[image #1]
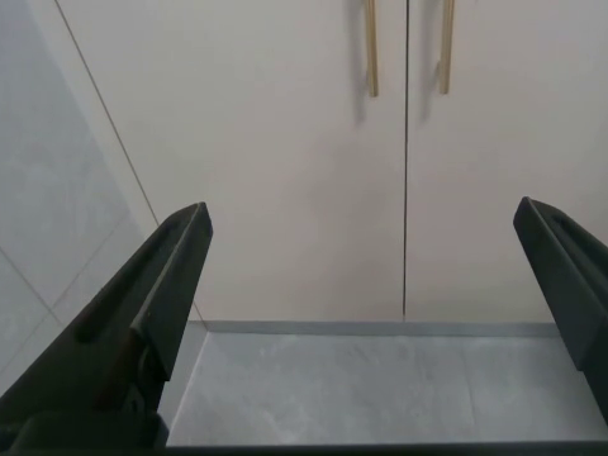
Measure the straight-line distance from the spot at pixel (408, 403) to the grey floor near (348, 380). 12.8 cm
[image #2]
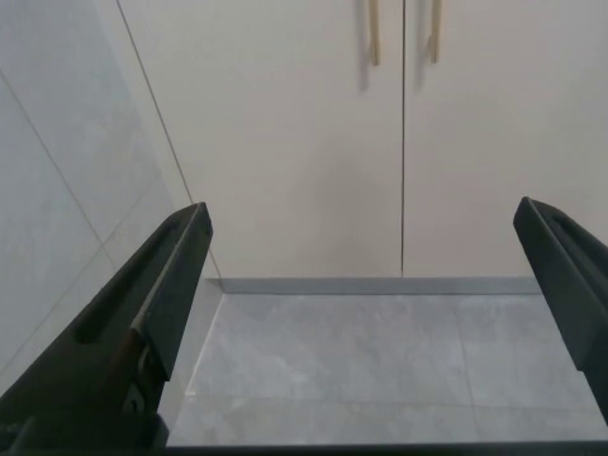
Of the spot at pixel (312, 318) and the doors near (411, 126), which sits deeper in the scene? The spot at pixel (312, 318)
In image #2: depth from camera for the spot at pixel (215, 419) 80.9 cm
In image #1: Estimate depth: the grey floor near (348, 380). 84.4 cm
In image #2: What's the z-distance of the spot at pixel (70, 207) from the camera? 56.4 cm
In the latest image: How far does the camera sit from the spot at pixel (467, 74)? 60.8 cm
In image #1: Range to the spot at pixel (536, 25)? 44.2 cm
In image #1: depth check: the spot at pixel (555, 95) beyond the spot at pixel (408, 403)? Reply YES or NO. NO
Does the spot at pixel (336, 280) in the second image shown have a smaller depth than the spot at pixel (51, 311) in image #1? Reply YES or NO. NO
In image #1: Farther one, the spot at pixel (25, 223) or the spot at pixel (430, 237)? The spot at pixel (430, 237)
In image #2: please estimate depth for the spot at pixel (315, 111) 68.1 cm
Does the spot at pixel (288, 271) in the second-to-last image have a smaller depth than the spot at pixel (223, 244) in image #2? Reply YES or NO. YES
